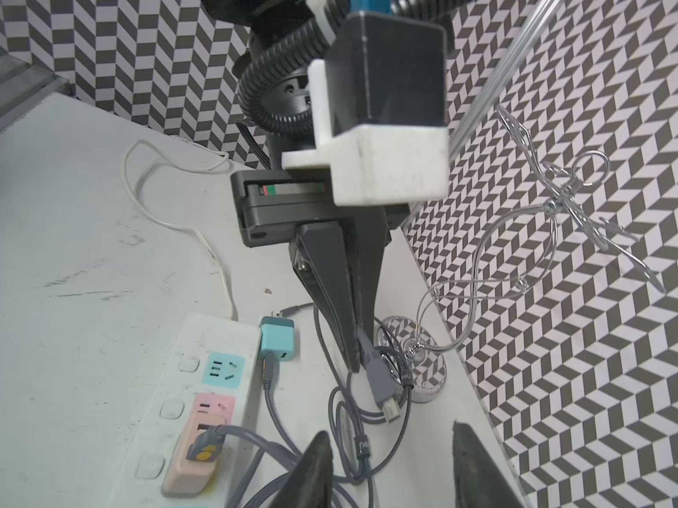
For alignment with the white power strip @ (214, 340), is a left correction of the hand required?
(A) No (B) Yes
B
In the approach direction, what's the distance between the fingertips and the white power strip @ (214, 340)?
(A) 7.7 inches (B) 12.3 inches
A
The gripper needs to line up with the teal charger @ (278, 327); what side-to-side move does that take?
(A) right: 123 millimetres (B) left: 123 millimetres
B
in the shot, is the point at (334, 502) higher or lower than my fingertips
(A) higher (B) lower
B
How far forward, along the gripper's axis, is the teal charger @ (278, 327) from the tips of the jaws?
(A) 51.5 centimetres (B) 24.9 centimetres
B
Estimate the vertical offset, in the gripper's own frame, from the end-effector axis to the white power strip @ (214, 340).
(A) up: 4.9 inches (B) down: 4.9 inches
B
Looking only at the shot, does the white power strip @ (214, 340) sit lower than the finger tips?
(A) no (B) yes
A
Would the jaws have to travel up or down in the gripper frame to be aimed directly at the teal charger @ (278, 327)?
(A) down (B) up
A
